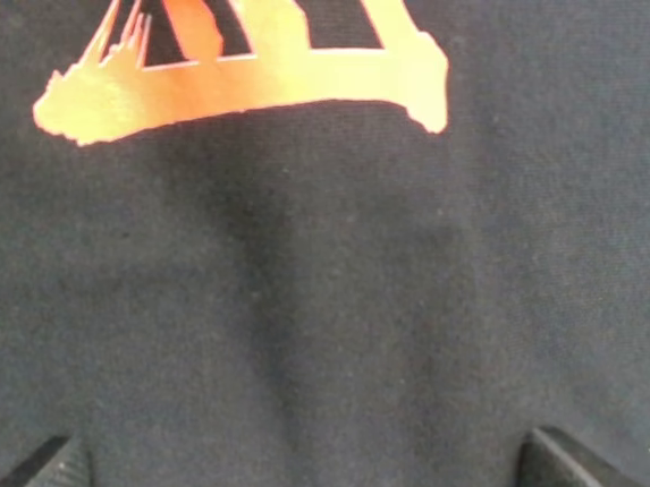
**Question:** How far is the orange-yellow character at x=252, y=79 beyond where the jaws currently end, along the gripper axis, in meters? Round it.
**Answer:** 0.03 m along the approach axis.

